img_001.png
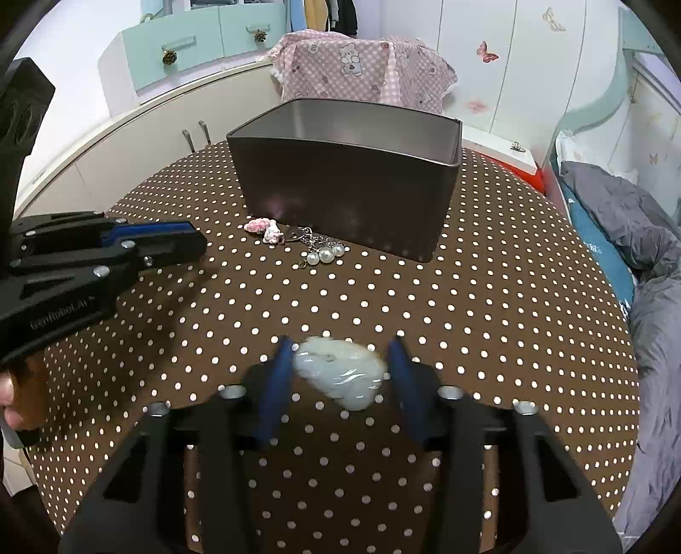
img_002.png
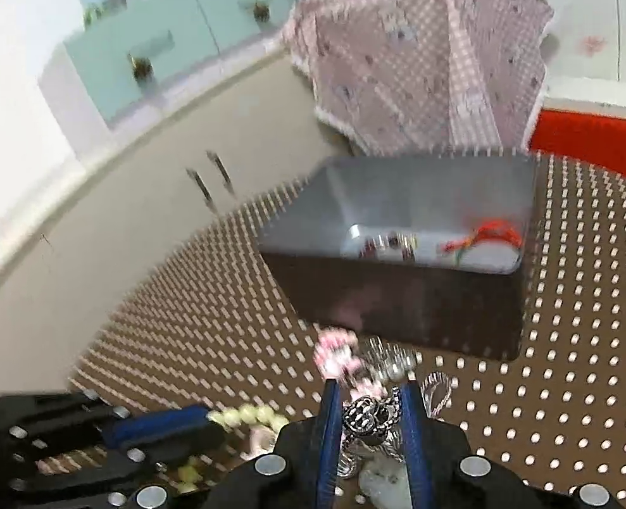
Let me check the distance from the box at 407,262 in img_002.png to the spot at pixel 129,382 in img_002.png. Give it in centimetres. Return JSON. {"result_cm": 24.0}
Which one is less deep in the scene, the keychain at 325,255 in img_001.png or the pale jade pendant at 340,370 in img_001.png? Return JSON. {"result": "pale jade pendant"}
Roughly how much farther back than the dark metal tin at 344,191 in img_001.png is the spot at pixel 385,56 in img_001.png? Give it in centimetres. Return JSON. {"result_cm": 48.4}
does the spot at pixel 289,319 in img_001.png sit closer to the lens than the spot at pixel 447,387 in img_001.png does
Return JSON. {"result": false}
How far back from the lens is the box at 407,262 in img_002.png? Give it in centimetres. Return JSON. {"result_cm": 16.8}
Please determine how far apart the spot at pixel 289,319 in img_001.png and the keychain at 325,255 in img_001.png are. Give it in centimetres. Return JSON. {"result_cm": 4.4}
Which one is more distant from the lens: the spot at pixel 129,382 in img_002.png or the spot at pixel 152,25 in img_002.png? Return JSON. {"result": "spot at pixel 152,25 in img_002.png"}
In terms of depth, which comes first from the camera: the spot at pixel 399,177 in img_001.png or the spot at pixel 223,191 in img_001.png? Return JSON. {"result": "spot at pixel 399,177 in img_001.png"}
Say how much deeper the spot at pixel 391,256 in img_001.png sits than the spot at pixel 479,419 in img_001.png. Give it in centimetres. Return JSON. {"result_cm": 10.3}
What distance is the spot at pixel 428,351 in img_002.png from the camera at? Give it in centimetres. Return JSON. {"result_cm": 20.5}
